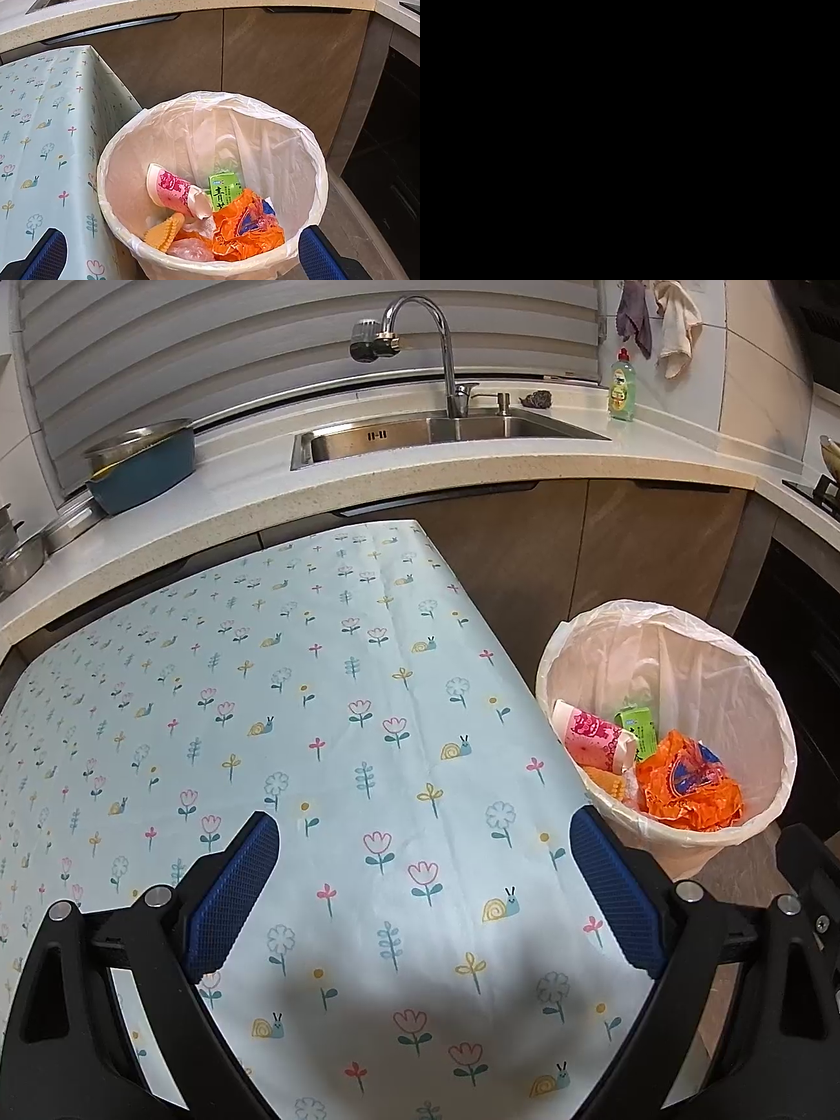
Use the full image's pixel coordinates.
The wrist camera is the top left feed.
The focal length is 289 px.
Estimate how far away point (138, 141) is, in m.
0.368
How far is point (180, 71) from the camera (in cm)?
66.9
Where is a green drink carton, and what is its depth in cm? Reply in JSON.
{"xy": [225, 190], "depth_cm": 43.0}
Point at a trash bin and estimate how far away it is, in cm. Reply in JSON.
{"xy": [314, 174], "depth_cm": 29.3}
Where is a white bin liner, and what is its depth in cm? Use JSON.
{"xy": [228, 127], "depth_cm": 40.0}
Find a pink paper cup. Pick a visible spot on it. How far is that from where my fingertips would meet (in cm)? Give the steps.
Where the fingertips would meet: at (185, 231), depth: about 12.9 cm
Pink paper cup: at (175, 188), depth: about 38.0 cm
Forward = object depth - fingertip depth = 38.0 - 12.9 = 25.1 cm
Right of the fingertips: about -1.2 cm
Down from the fingertips: about 1.2 cm
Straight-line distance = sqrt(forward^2 + right^2 + down^2) = sqrt(25.1^2 + (-1.2)^2 + 1.2^2) = 25.2 cm
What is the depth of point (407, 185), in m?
0.708
